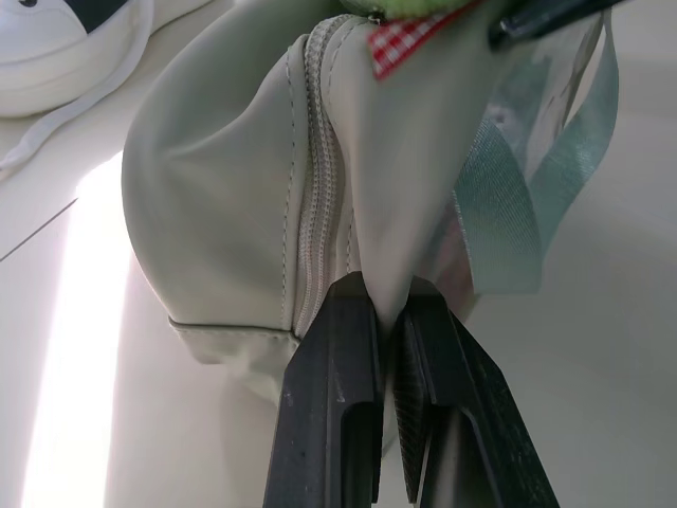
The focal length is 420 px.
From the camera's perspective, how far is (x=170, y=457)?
18.1 cm

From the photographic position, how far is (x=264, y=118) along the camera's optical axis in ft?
0.299

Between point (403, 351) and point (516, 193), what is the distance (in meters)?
0.055

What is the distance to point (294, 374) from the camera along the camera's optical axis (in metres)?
0.065

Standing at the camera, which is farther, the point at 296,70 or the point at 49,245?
the point at 49,245

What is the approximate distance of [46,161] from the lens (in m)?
0.292

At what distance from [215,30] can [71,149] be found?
25.1cm

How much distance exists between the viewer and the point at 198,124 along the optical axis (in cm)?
10.2

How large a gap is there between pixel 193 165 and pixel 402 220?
0.183 feet

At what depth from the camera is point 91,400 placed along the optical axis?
0.646ft

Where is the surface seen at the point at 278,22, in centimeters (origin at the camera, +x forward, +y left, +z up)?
(10.3, 1.5, 5.8)

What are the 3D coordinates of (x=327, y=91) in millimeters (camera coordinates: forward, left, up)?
(81, 2, 32)

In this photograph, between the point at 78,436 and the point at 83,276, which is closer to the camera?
the point at 78,436

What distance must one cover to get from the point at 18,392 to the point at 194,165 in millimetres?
180

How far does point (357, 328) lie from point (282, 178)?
44mm

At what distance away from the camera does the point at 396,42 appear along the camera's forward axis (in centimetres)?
6.9

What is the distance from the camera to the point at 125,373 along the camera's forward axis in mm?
204

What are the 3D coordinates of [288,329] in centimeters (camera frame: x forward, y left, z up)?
(12.5, 1.5, -2.2)

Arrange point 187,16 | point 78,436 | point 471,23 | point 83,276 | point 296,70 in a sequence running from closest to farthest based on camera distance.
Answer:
point 471,23
point 296,70
point 78,436
point 83,276
point 187,16

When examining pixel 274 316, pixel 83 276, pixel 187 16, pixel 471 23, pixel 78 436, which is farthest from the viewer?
pixel 187 16

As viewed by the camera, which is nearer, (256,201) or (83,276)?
(256,201)

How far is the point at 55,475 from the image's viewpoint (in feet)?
0.588

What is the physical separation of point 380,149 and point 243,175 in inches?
1.56
